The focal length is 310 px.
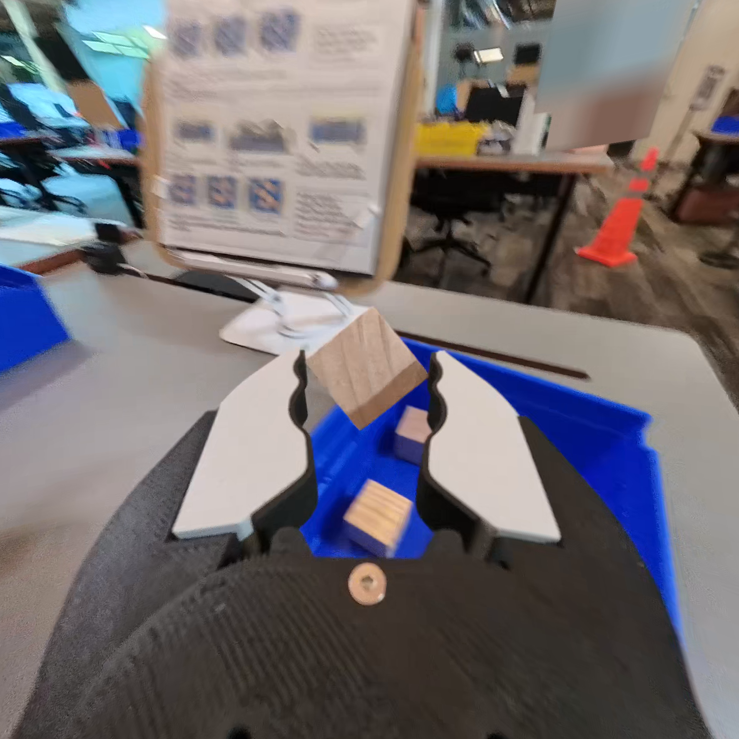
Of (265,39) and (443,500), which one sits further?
(265,39)

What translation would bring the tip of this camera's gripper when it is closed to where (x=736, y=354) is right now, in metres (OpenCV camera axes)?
(1.790, -0.065, 1.366)

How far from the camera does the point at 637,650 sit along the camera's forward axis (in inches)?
1.86

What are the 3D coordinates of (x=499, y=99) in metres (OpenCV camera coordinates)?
(0.784, -1.626, 1.865)

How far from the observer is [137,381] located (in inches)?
16.62

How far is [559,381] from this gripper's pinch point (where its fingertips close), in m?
0.364

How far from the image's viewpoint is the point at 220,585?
50 mm

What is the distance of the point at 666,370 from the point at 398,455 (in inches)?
15.49

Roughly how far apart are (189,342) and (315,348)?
205mm

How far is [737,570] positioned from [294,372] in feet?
1.239

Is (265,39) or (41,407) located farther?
(41,407)

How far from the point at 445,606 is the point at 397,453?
0.276 meters

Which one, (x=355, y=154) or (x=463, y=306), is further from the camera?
(x=463, y=306)

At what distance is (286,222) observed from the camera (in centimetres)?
33.2

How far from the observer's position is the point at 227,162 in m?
0.340

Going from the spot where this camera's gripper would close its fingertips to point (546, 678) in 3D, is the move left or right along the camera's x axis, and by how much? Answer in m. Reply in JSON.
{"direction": "right", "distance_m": 0.024}

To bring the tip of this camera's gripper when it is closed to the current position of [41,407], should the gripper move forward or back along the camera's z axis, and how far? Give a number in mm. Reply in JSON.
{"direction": "forward", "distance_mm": 240}

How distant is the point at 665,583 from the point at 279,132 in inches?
17.72

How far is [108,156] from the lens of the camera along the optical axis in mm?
2063

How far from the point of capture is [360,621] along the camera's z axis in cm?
4.6

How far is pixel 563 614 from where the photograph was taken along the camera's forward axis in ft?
0.157

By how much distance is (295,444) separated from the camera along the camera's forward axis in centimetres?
8.1

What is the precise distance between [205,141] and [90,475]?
0.376 meters

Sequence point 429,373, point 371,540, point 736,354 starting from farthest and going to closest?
point 736,354
point 371,540
point 429,373

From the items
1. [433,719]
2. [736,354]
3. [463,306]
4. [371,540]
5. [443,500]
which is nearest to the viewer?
[433,719]

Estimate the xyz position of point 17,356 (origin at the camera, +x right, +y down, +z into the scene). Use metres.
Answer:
(-0.505, -0.019, 0.444)

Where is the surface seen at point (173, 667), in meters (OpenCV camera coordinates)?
(-0.026, 0.040, 0.042)
